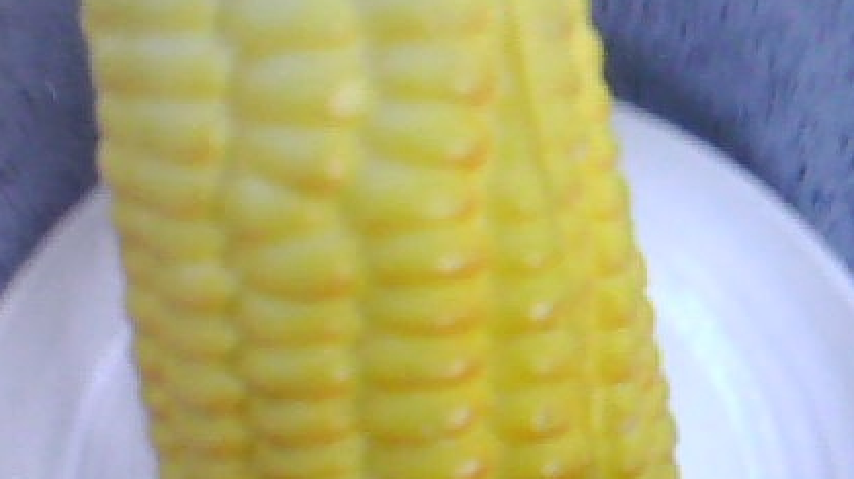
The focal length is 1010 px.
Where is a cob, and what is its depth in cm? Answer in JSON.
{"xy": [394, 344], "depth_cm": 7.6}
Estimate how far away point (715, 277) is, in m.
0.203
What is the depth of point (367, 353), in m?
0.076
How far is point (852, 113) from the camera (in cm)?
21.6
